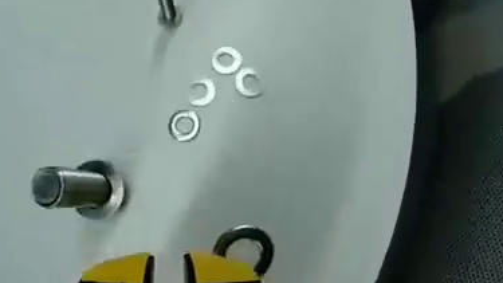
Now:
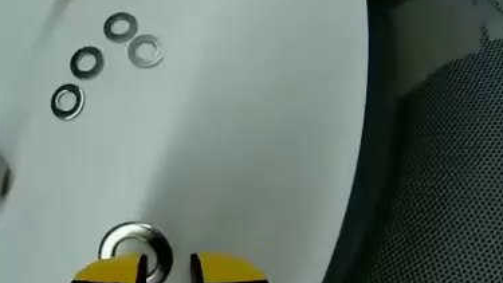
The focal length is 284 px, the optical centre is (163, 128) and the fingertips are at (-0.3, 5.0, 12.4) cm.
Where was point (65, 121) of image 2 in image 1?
[182, 143]
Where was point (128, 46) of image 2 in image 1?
[234, 77]
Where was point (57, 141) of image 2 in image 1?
[176, 161]
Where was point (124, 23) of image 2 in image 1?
[229, 56]
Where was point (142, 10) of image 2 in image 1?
[243, 43]
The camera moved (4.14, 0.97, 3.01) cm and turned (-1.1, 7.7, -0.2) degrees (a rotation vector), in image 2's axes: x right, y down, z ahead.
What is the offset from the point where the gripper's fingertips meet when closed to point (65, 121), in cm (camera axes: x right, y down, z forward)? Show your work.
Same point in image 1: (182, 143)
Lens distortion: small
With the camera's turn undone = (182, 143) rotated by (1.1, -7.7, 0.2) degrees = (144, 138)
Shift in x = 144 - 65 = 79 px
Pixels from centre = 144 - 163 = -19 px
Depth = (focal length * move right - pixels from centre * move ahead) / shift = (284 * 4.14 - (-19) * 3.01) / 79 = (1175.76 - (-57.19)) / 79 = 1232.95 / 79 = 15.6 cm
Right of the camera: about -5.7 cm
Down from the camera: about -0.4 cm
From the fingertips = (right, down, depth) - fingertips = (-5.7, -0.4, 15.6) - (-0.3, 5.0, 12.4) = (-5.4, -5.4, 3.2) cm
Between the fingers? no
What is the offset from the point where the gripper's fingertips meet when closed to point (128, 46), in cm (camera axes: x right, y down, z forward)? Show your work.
Same point in image 1: (234, 77)
Lens distortion: small
With the camera's turn undone = (234, 77) rotated by (1.1, -7.7, 0.2) degrees = (195, 73)
Shift in x = 195 - 128 = 67 px
Pixels from centre = 195 - 163 = 32 px
Depth = (focal length * move right - pixels from centre * move ahead) / shift = (284 * 4.14 - 32 * 3.01) / 67 = (1175.76 - 96.32) / 67 = 1079.44 / 67 = 16.1 cm
Right of the camera: about -2.1 cm
Down from the camera: about -4.8 cm
From the fingertips = (right, down, depth) - fingertips = (-2.1, -4.8, 16.1) - (-0.3, 5.0, 12.4) = (-1.8, -9.8, 3.7) cm
Between the fingers? no
